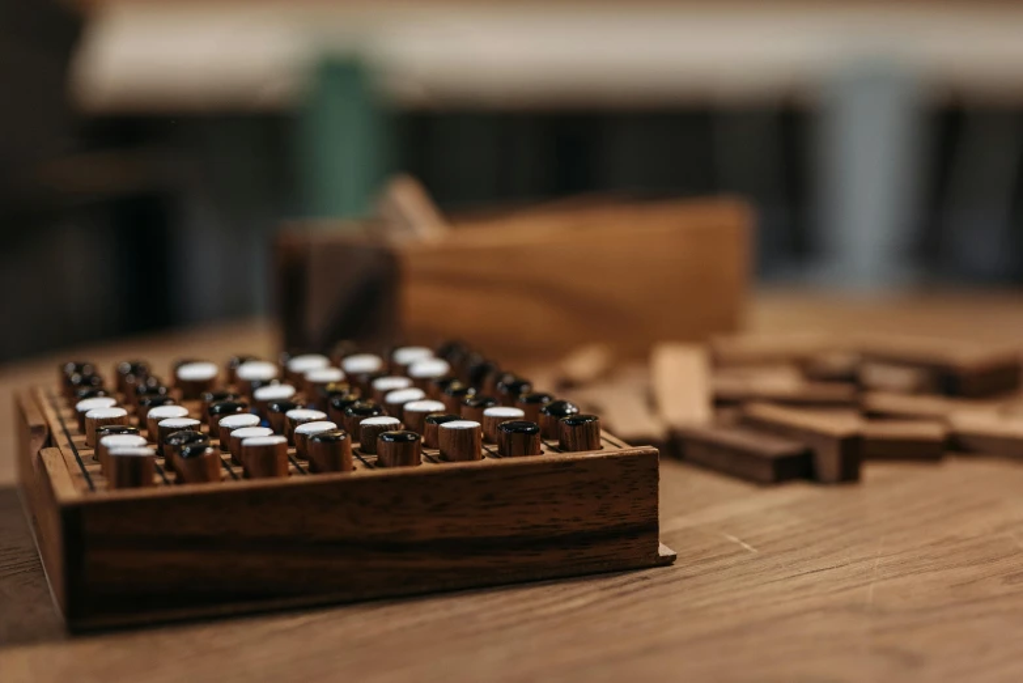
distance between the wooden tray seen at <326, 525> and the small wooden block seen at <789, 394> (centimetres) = 22.6
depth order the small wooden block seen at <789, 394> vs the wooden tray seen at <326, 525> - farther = small wooden block
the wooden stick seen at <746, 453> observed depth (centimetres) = 55.2
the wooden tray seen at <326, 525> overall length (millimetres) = 150
